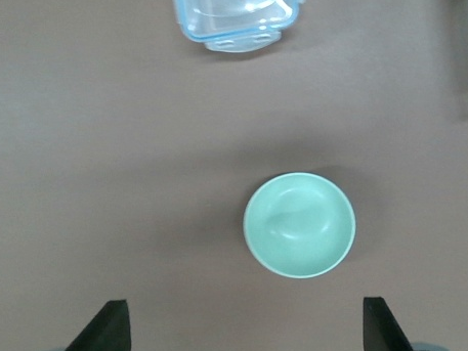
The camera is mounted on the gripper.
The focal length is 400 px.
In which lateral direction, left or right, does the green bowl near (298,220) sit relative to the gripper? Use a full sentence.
To grasp the green bowl, the jaws have to slide right.
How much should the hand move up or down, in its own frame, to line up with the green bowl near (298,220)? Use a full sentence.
In gripper coordinates, the vertical correction needed to align with the green bowl near (298,220) is 2.4 inches down.
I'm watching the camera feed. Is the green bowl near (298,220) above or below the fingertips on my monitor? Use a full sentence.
In the photo, the green bowl near (298,220) is above the fingertips.
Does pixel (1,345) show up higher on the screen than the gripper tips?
No.
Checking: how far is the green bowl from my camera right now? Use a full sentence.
The camera is separated from the green bowl by 20.7 inches.
